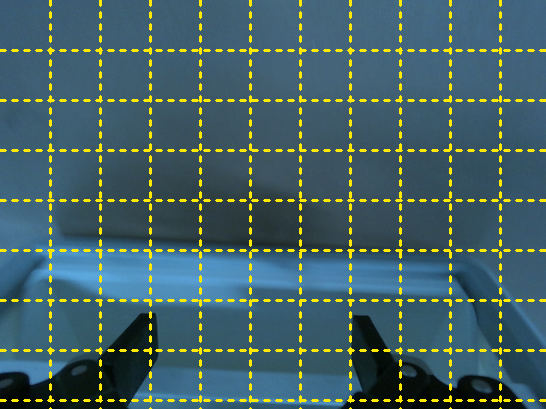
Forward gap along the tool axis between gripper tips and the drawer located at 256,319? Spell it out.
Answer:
five centimetres
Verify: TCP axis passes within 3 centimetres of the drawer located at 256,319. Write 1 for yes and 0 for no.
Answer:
1
